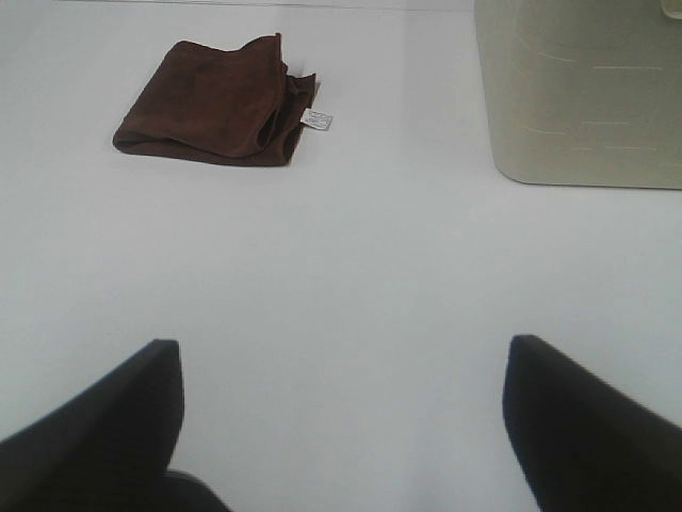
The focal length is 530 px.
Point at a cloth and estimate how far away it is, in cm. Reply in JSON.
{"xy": [211, 106], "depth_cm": 55.2}
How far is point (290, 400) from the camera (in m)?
0.360
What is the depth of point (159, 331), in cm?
39.7
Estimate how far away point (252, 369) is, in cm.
37.5
